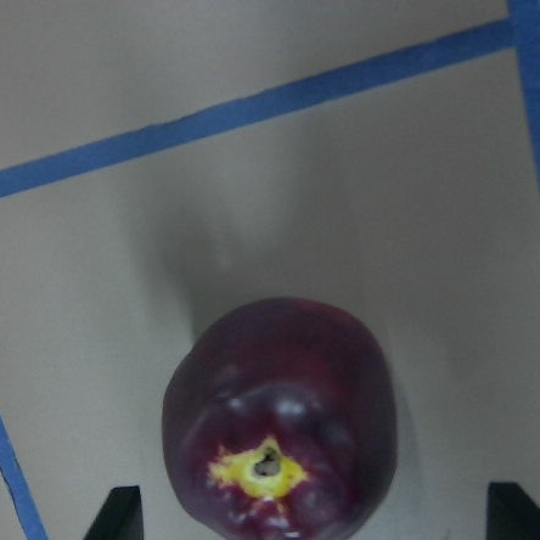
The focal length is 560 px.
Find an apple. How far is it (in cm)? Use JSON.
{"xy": [283, 433], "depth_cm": 15.9}
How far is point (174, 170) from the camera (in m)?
0.211
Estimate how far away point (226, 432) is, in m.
0.162
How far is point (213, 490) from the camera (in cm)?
16.5
